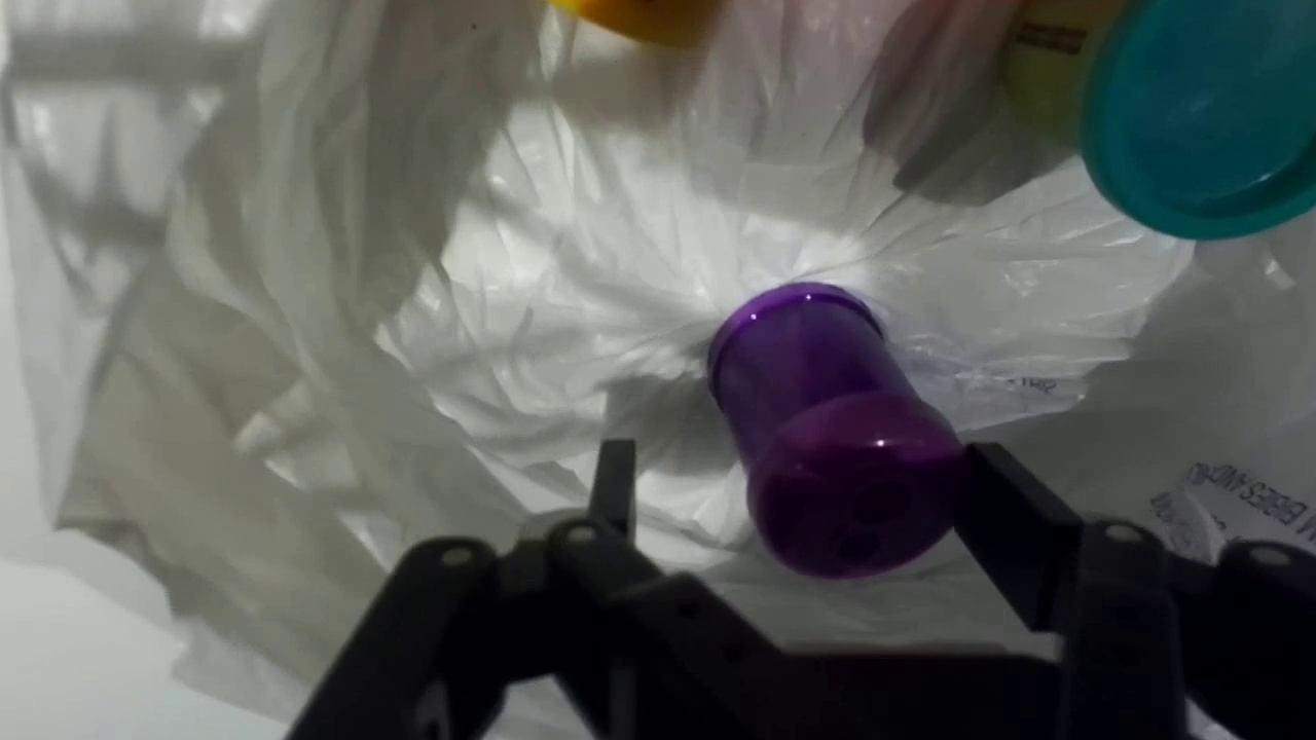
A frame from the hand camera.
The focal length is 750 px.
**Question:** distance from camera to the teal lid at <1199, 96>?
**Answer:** Approximately 125 mm.

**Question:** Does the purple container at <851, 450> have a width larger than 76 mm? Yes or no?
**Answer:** No.

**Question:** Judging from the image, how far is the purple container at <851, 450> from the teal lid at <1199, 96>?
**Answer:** Approximately 83 mm.

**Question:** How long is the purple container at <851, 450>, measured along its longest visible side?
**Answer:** Approximately 72 mm.

